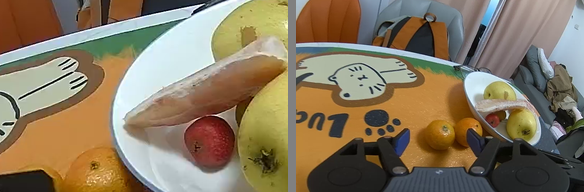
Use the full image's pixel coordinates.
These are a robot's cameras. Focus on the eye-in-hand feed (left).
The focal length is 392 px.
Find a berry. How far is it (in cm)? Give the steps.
Pixel: (209, 142)
Opposite edges: (201, 117), (220, 169)
Apparent span = sqrt((220 - 201)^2 + (169 - 117)^2) = 55 px
Real span: about 2.8 cm
Distance = focal length * real span / apparent span = 392 * 2.8 / 55 = 20.0 cm
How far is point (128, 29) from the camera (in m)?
0.409
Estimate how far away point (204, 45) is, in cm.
26.6
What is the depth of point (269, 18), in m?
0.193
